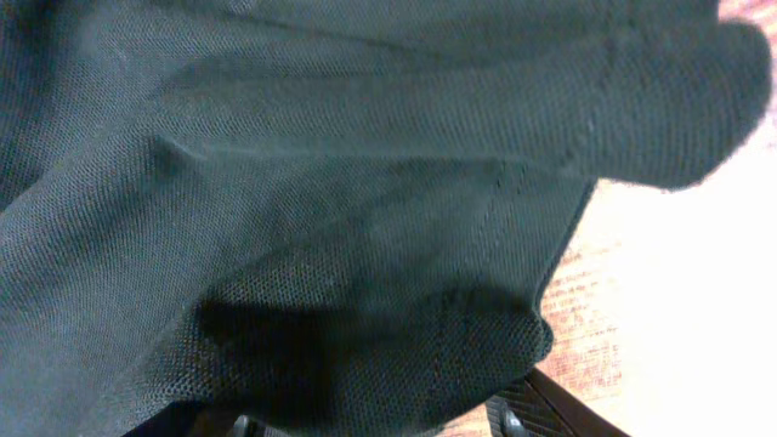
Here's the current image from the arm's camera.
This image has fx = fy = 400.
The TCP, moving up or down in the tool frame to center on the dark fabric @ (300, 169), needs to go 1.7 in up.
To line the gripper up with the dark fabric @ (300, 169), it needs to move 0.8 in left.
